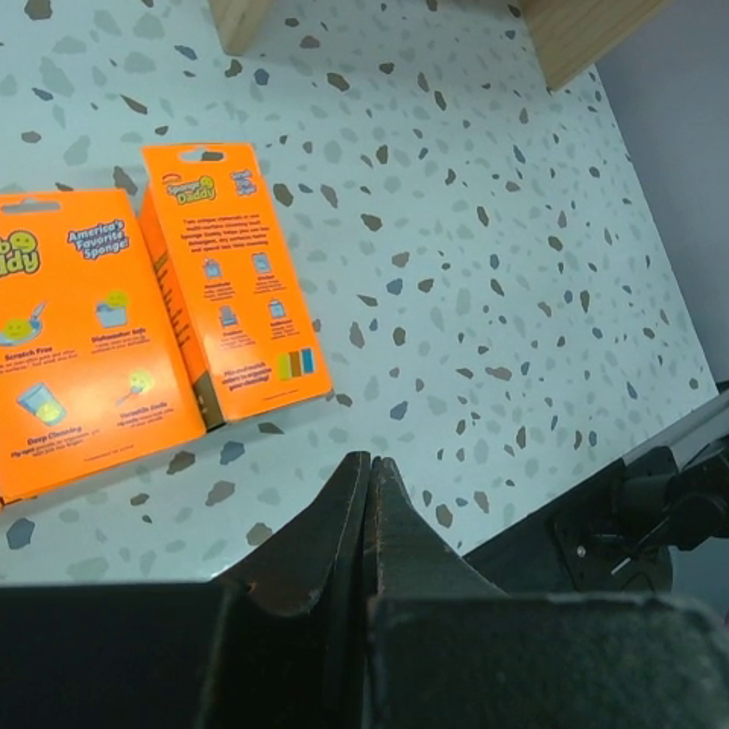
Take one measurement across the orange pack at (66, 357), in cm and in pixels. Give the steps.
Actual span ≈ 15.0 cm
Edge pixels: (15, 195), (102, 468)
Span in pixels = √((102 − 15)² + (468 − 195)²) = 287 px
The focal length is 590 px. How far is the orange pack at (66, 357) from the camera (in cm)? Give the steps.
Distance = focal length × actual span ÷ span in pixels = 590 × 15.0 ÷ 287 = 30.8 cm
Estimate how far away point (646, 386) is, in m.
0.646
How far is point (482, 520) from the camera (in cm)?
48.0
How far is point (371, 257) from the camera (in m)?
0.478
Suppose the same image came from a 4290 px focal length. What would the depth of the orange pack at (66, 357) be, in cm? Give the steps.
Distance = focal length × actual span ÷ span in pixels = 4290 × 15.0 ÷ 287 = 224.2 cm
